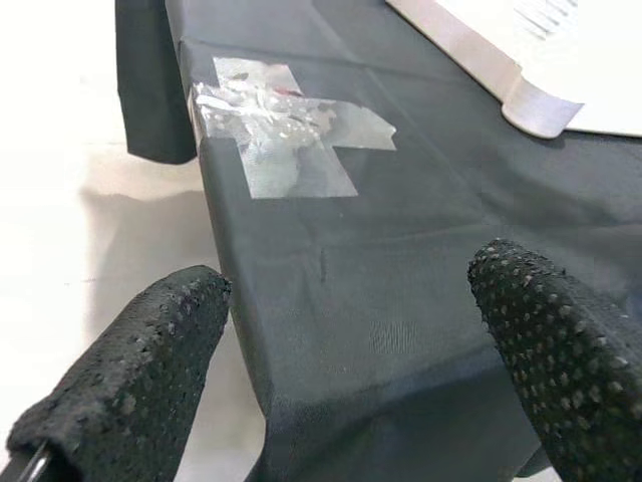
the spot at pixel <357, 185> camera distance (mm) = 252
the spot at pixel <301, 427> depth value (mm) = 154
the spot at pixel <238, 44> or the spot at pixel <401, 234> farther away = spot at pixel <238, 44>
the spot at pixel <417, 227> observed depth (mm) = 238
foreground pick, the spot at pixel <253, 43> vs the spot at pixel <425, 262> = spot at pixel <425, 262>
